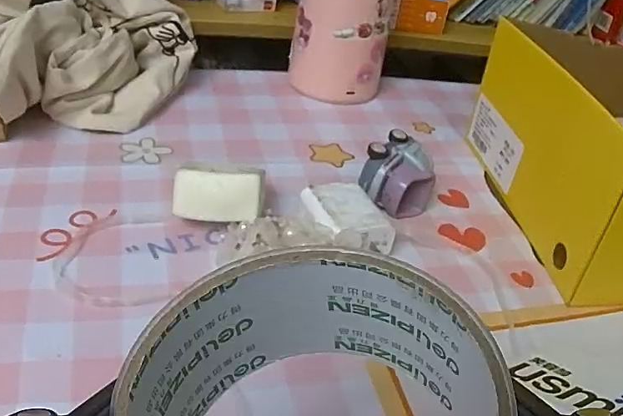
[request] Tearing strips off a print of this image starting at its bottom, which of the white eraser-like block at x=220, y=194 or the tape roll is torn away first?
Options: the white eraser-like block | the tape roll
[reply] the tape roll
[request] If you stood behind the lens, would the white eraser-like block at x=220, y=194 be on your right compared to the tape roll?
Options: no | yes
[reply] no
[request] Reading the picture upward from its lower edge, which comes last, the white eraser-like block at x=220, y=194 or the tape roll?
Options: the white eraser-like block | the tape roll
[reply] the white eraser-like block
[request] If the white eraser-like block at x=220, y=194 had been mistakenly moved to exactly where the tape roll is, which way would it need to go back in the image, left or right?
Options: left | right
[reply] left
